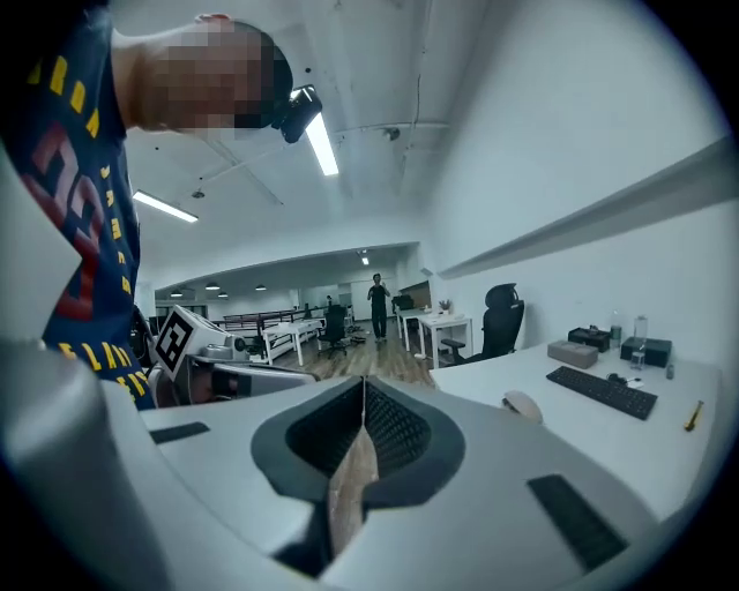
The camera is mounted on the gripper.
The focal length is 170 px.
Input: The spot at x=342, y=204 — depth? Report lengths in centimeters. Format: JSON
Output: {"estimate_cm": 315.0}
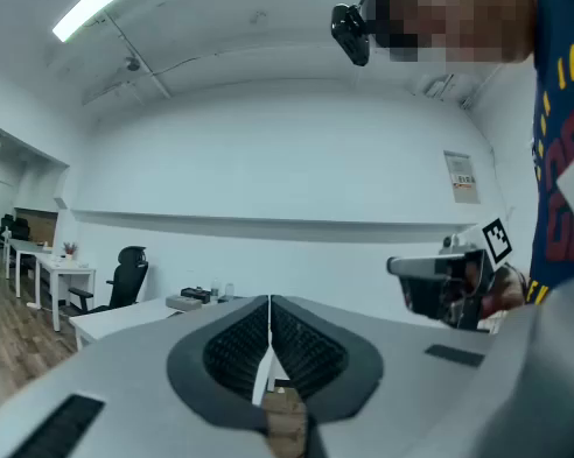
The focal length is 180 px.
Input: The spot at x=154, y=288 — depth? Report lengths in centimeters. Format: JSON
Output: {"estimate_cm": 146.0}
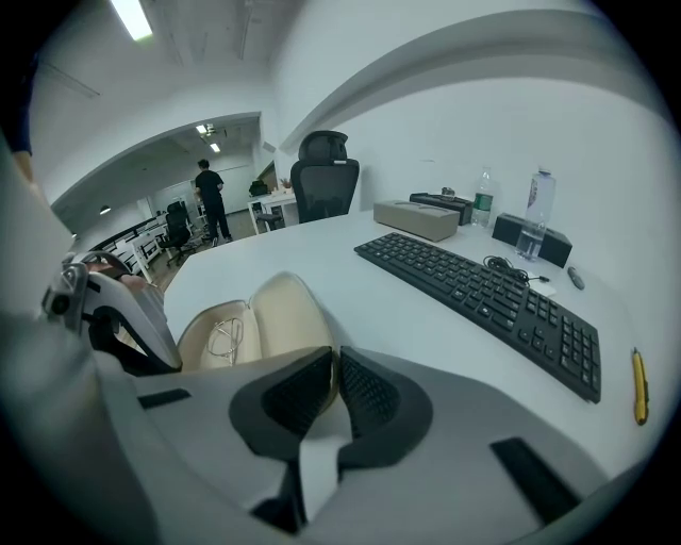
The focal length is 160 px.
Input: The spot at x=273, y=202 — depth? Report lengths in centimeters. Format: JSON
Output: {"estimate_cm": 168.0}
